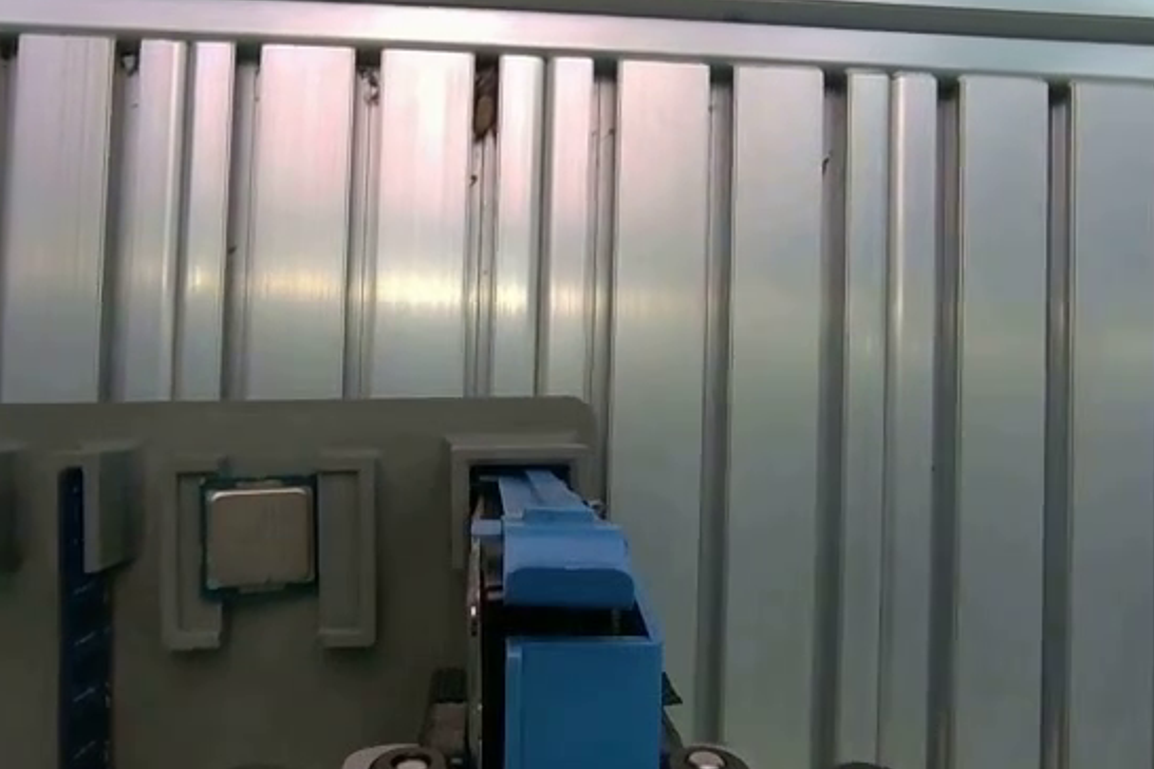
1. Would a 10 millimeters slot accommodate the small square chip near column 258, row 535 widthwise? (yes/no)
no
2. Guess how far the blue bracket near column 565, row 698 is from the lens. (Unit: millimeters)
It's about 112 millimeters away.
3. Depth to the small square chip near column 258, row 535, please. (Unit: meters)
Maybe 0.258 meters.
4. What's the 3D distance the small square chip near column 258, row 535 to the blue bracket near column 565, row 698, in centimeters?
It comes to 16.7 centimeters.
